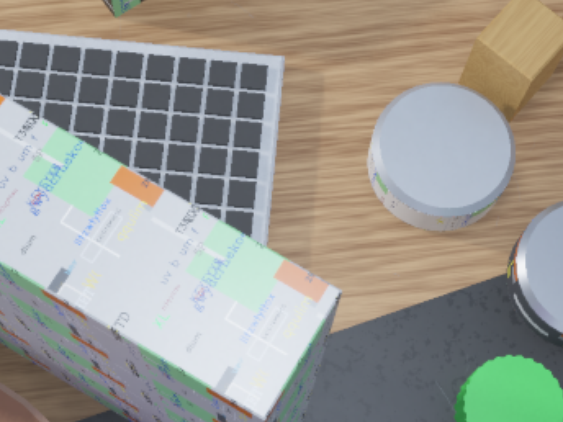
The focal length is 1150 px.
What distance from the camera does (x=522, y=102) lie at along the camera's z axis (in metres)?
0.696

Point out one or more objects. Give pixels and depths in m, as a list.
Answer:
- can (441, 156): 0.669 m

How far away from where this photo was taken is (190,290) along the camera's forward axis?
1.239 ft

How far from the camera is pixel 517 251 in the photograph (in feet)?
2.142

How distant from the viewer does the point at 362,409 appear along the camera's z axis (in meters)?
0.652
